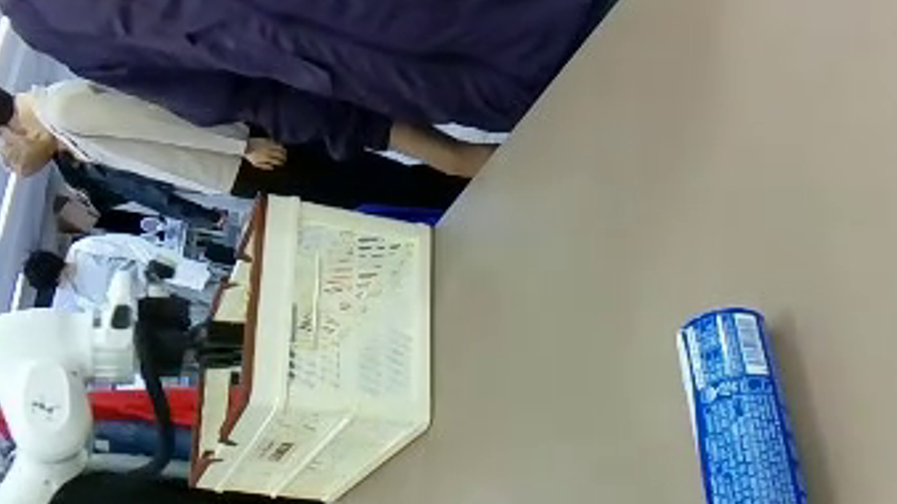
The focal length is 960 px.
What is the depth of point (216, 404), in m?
1.291
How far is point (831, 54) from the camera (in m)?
0.492
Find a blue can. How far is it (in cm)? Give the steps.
Position in the image: (747, 441)
Opposite edges: (698, 446), (789, 427)
Span in the image = √((789 − 698)² + (446 − 427)²) = 93 px
True span ≈ 4.9 cm
Distance from the camera = focal length × true span / span in the image = 960 × 4.9 / 93 = 50.6 cm
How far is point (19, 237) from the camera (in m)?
7.034
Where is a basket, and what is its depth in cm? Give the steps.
Position in the image: (327, 287)
Opposite edges: (248, 344), (427, 367)
Span in the image = √((427 − 248)² + (367 − 344)²) = 180 px
True span ≈ 19.4 cm
Distance from the camera = focal length × true span / span in the image = 960 × 19.4 / 180 = 103.5 cm
